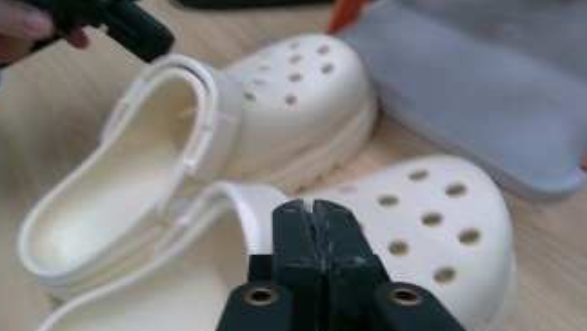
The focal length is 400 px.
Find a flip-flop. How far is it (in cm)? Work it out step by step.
Location: (266, 120)
Endpoints: (22, 225), (358, 60)
Span in pixels = sqrt((358 - 22)^2 + (225 - 60)^2) = 374 px
Actual span: about 23.7 cm
Distance = focal length * actual span / span in pixels = 400 * 23.7 / 374 = 25.3 cm
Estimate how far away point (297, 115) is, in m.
0.243
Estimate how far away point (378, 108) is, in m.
0.314
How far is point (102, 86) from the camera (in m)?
0.407
